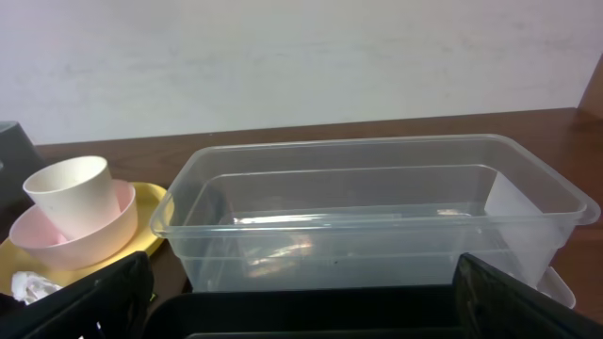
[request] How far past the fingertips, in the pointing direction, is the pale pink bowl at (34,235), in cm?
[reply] The forward distance from the fingertips along the gripper's pointing direction to the pale pink bowl at (34,235) is 18.3 cm.
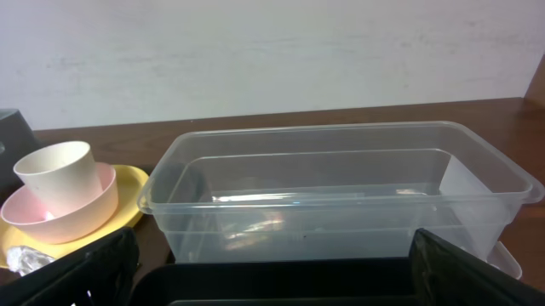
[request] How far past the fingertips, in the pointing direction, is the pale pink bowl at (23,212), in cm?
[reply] The forward distance from the fingertips along the gripper's pointing direction to the pale pink bowl at (23,212) is 17.8 cm.
